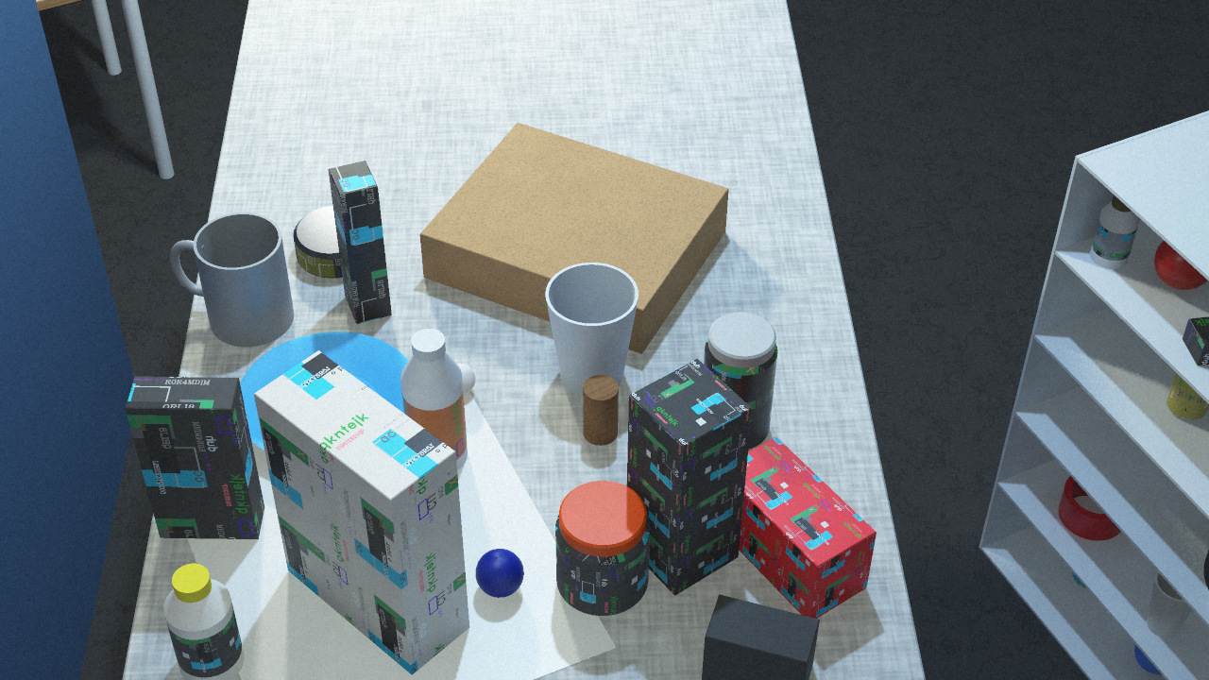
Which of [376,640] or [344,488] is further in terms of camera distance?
[376,640]

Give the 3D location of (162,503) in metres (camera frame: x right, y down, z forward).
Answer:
(-0.393, 0.146, 1.556)

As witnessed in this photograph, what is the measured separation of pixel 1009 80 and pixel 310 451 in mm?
2585

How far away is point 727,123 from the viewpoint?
6.687 feet

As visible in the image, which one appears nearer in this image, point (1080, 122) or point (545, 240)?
point (545, 240)

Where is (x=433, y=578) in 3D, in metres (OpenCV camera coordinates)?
(-0.140, 0.195, 1.432)

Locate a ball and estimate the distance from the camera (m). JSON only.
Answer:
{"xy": [500, 572], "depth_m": 1.517}

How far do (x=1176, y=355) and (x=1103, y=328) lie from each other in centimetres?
26.2

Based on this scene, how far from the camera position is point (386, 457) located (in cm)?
135.6

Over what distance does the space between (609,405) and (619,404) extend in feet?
0.246

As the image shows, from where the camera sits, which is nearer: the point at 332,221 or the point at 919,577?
the point at 332,221

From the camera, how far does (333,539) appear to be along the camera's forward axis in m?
1.448

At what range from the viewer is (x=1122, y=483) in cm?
244.1

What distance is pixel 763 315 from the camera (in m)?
1.806

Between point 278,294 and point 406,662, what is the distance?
445mm

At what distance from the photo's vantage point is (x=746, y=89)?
2086 millimetres

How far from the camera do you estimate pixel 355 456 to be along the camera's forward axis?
4.449 ft

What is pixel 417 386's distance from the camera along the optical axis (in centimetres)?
157.0
